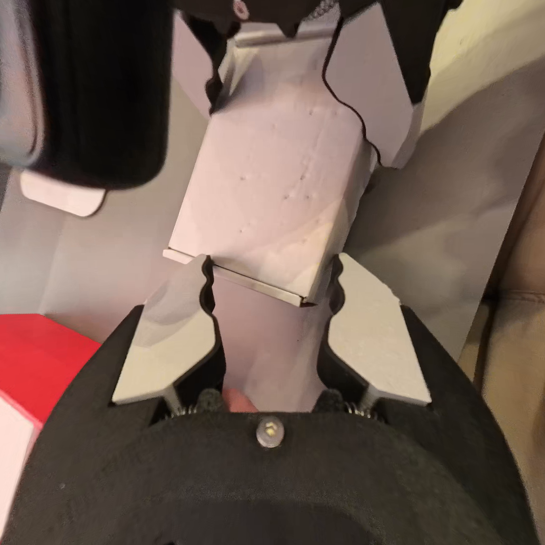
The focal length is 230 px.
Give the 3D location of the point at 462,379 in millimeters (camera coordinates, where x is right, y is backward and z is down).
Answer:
(52, -63, 29)

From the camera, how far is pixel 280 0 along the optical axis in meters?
0.073

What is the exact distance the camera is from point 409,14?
0.223 ft

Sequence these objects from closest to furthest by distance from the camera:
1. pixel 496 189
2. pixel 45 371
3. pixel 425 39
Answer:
pixel 425 39, pixel 496 189, pixel 45 371

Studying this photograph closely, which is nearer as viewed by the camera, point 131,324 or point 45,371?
point 131,324

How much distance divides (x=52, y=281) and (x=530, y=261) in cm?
48.0

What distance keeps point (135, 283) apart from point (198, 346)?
215 millimetres

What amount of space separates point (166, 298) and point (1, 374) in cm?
16.8

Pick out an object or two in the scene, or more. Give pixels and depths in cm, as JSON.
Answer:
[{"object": "grey table", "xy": [88, 265], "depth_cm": 27.1}]

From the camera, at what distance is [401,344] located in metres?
0.073

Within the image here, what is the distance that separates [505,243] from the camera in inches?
6.76

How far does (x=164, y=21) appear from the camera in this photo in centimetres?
4.1

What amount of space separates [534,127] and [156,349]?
244 millimetres

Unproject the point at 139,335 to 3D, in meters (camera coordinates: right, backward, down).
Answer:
(-0.044, -0.075, 0.021)

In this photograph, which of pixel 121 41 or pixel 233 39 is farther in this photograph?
pixel 233 39

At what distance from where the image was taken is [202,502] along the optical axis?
4.0 centimetres

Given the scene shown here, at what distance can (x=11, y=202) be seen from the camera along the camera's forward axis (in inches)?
13.02

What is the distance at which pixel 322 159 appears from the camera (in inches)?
4.93
